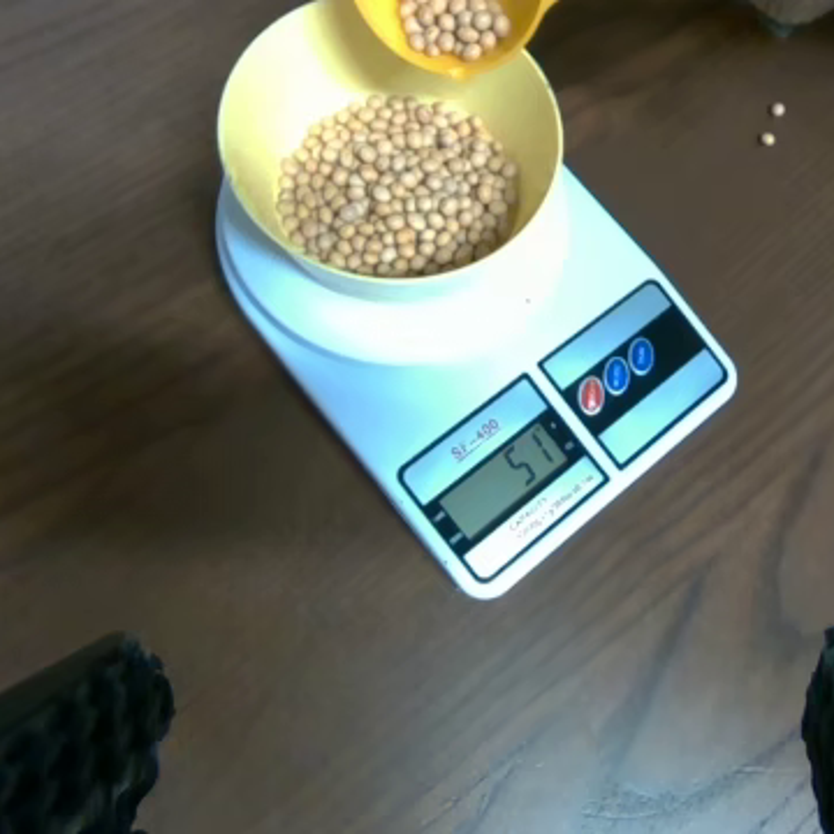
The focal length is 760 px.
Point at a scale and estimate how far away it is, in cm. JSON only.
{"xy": [513, 392], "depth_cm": 30.2}
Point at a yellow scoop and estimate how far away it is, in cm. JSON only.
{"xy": [501, 56], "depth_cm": 24.8}
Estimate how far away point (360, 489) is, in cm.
30.4
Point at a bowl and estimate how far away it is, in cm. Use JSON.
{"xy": [316, 61], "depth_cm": 28.2}
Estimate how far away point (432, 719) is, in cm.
28.2
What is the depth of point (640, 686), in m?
0.295
